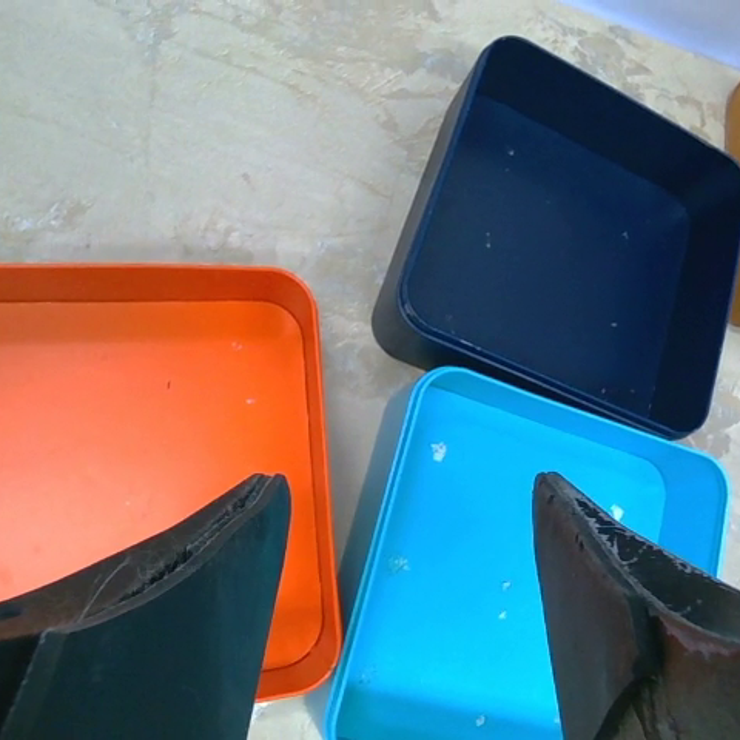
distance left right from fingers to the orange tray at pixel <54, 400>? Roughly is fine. 17 cm left
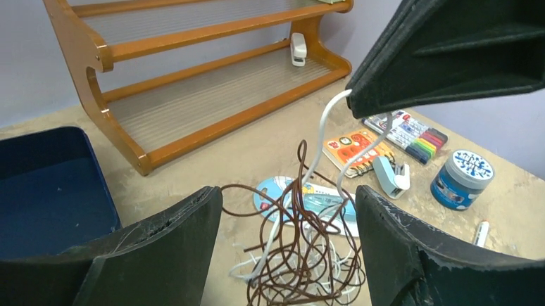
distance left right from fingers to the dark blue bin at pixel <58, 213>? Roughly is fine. 27 cm left
